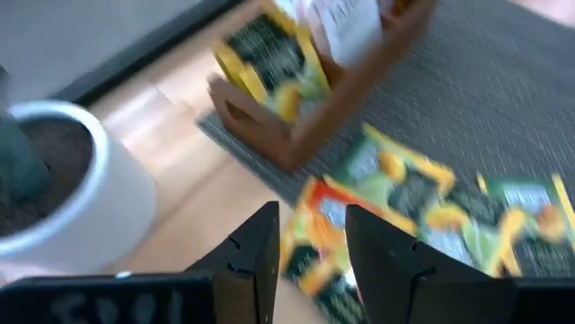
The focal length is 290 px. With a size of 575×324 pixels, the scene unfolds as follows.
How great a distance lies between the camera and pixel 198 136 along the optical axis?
0.843 feet

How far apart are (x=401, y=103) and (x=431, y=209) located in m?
0.103

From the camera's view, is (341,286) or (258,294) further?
(341,286)

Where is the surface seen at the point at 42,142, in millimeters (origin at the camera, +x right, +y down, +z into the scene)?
(-149, -13, 173)

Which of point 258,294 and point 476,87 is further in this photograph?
point 476,87

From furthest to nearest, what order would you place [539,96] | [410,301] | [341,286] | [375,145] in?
[539,96], [375,145], [341,286], [410,301]

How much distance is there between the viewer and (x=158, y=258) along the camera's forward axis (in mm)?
211

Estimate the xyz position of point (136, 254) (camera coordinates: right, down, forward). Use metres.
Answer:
(-0.113, 0.066, 0.212)

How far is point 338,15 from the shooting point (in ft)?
0.705

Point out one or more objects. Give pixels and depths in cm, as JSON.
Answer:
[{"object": "yellow sachet", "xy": [270, 67], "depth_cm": 19.9}]

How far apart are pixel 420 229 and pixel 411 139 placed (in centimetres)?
8.1

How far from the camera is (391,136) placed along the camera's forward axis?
0.255 metres

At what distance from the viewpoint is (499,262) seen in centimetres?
20.4

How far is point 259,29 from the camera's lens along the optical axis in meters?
0.207

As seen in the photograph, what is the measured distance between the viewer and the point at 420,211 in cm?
22.2

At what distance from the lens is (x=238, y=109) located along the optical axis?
21.4 cm

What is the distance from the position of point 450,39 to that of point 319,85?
0.616 ft

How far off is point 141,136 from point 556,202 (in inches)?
13.57
